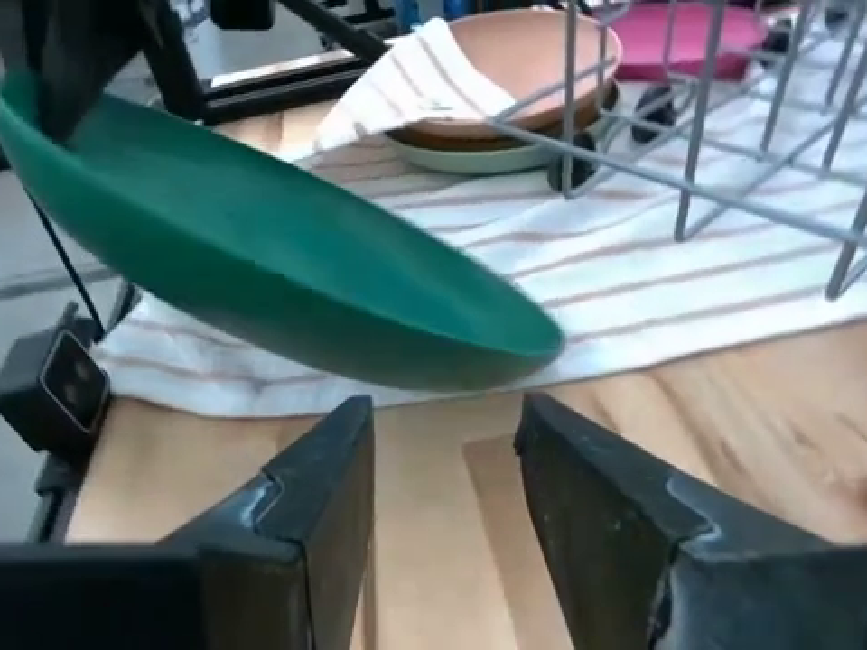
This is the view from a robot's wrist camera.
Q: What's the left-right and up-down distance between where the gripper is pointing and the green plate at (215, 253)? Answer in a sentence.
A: Shift it 6.1 centimeters to the left and 1.7 centimeters up.
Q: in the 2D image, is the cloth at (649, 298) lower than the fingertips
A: No.
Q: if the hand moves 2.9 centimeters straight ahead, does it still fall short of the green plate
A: Yes.
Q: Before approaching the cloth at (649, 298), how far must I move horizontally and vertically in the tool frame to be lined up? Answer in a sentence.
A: The alignment correction needed for the cloth at (649, 298) in the gripper's own frame is 12.5 centimeters to the right and 4.5 centimeters down.
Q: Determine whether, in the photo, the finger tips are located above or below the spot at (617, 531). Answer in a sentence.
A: The finger tips appear above the spot at (617, 531) in the photo.
